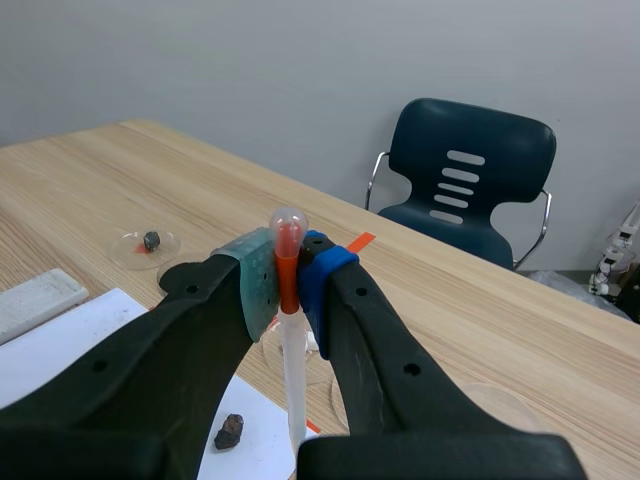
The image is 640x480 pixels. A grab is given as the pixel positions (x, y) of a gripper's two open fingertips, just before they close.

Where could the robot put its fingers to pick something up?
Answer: [[195, 432], [263, 439]]

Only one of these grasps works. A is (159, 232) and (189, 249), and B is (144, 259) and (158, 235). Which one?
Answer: B

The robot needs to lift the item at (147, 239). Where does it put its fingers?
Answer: [[137, 248], [167, 244]]

